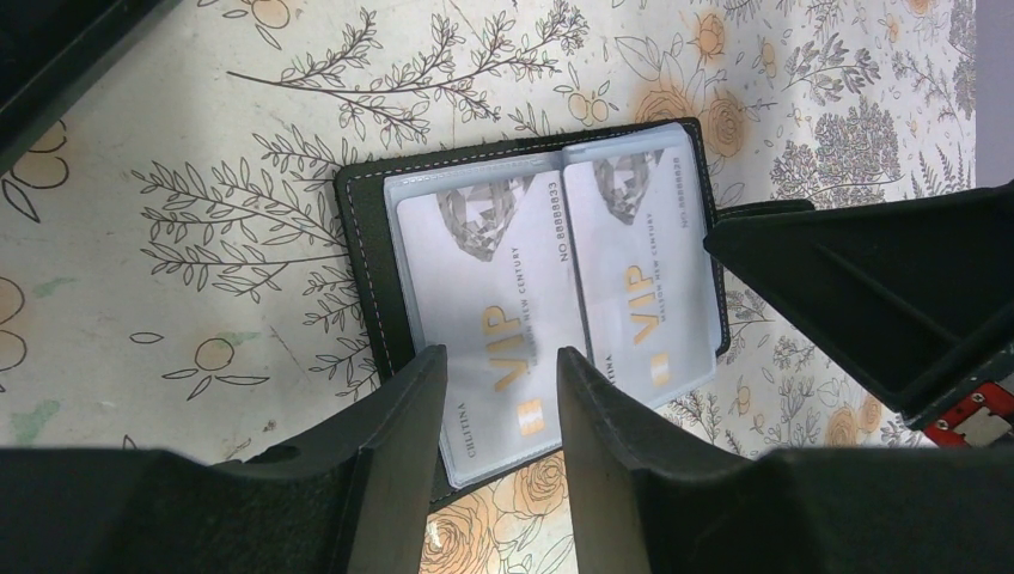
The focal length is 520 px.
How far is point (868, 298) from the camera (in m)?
0.156
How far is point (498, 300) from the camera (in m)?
0.156
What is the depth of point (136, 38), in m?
0.114
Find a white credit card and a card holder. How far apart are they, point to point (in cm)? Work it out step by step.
White credit card: pixel (490, 281), depth ≈ 15.5 cm
Card holder: pixel (360, 178), depth ≈ 13.9 cm
Offset in the image plane ≈ 4.4 cm
Depth offset = 15.5 - 13.9 = 1.6 cm
Straight-line distance = sqrt(offset in the image plane^2 + depth offset^2) = sqrt(4.4^2 + 1.6^2) = 4.7 cm
